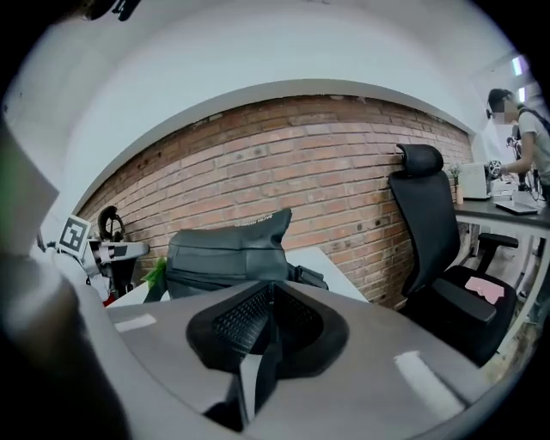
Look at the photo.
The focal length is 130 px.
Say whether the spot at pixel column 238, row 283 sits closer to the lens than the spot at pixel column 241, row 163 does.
yes
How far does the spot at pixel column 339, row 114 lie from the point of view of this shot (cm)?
48.3 centimetres
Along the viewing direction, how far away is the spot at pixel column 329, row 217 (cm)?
53.3 centimetres
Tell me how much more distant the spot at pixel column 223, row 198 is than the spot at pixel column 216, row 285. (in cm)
36.6 centimetres
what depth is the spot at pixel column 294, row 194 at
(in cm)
52.9 centimetres
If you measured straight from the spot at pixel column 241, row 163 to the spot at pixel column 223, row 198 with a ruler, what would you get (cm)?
17.3 centimetres
